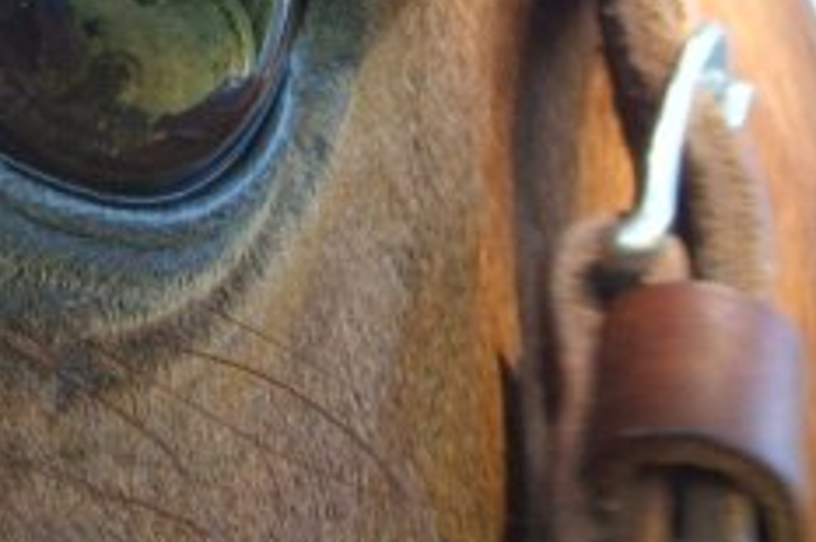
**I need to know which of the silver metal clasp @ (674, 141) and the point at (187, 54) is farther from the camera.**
The silver metal clasp @ (674, 141) is further away.

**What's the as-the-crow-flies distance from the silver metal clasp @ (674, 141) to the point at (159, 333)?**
Best guess: 7.4 centimetres.

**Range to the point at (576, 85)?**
Close to 39.6 centimetres.

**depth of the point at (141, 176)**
33.4 centimetres, roughly.

